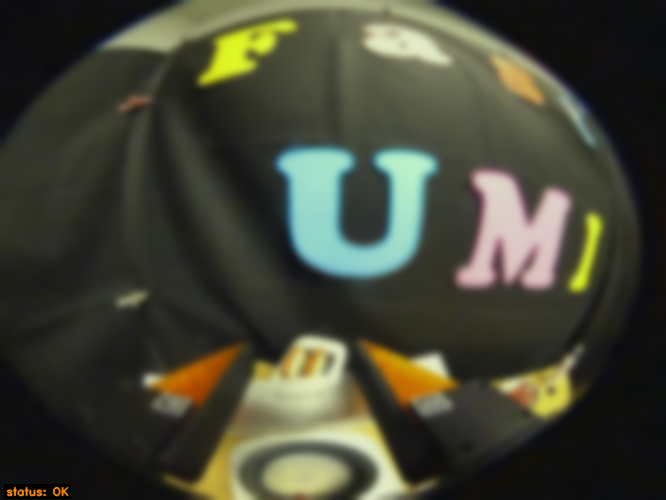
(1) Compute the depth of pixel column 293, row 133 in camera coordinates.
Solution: 40.4 centimeters.
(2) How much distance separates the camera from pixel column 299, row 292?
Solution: 50.3 centimeters.
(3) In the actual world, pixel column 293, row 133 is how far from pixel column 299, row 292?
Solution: 40.5 centimeters.
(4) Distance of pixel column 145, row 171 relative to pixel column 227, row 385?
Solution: 66.6 centimeters.
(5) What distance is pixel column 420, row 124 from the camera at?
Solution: 37.1 centimeters.
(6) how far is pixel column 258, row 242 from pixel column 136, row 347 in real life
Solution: 60.8 centimeters.
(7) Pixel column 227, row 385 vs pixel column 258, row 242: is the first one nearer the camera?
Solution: Yes.
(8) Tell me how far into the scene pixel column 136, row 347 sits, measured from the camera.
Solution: 44.3 centimeters.
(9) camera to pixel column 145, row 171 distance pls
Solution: 42.1 centimeters.
